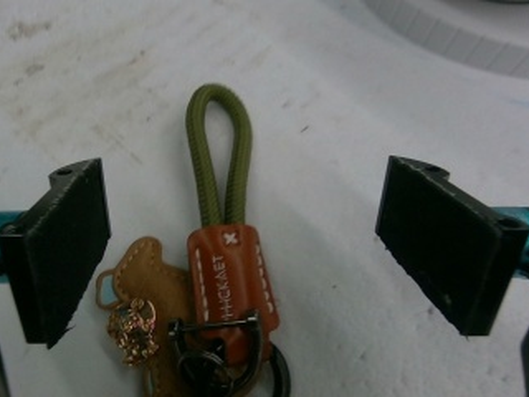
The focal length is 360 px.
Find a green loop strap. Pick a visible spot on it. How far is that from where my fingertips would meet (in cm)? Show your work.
Where the fingertips would meet: pixel (242, 219), depth ≈ 11.2 cm
Green loop strap: pixel (215, 93), depth ≈ 15.1 cm
Forward = object depth − fingertip depth = 15.1 − 11.2 = 3.9 cm
Right of the fingertips ≈ -0.8 cm
Down from the fingertips ≈ -5.0 cm
Total distance = √(forward² + right² + down²) = √(3.9² + (-0.8)² + (-5.0)²) = 6.4 cm
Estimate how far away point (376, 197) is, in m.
0.131
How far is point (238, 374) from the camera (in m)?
0.099
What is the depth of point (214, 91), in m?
0.151
